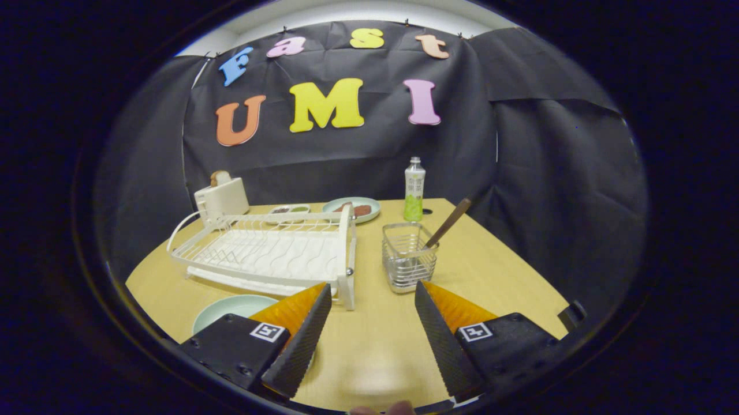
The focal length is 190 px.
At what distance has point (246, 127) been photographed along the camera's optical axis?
2.091ft

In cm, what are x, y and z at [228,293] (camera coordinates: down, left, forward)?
(16.8, 26.6, 22.5)

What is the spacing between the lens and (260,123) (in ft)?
2.133

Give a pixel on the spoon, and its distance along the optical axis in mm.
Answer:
(447, 223), 237 mm

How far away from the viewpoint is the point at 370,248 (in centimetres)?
40.2

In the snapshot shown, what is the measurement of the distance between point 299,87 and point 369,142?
0.483m

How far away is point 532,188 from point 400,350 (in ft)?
2.740

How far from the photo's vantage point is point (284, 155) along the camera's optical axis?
2.396ft

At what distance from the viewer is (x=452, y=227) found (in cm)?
49.1

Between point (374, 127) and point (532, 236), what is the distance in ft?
2.947

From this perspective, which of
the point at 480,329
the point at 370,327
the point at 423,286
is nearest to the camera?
the point at 480,329

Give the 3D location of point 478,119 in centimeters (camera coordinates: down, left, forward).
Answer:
(-54.0, -52.0, 70.8)

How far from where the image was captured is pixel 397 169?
2.650ft

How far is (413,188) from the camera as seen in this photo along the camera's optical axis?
0.495 m

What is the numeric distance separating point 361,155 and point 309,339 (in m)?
0.786

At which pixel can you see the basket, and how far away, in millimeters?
(406,261), 254 millimeters

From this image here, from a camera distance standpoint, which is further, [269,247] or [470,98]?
[470,98]

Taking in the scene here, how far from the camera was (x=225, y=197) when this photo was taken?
475 millimetres

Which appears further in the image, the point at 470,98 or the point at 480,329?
the point at 470,98

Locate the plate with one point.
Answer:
[230,308]
